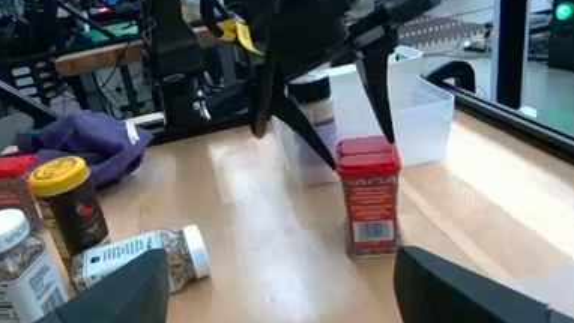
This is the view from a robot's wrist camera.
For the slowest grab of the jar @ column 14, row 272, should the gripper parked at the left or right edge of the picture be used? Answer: Right.
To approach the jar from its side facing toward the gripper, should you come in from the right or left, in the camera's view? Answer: Right.
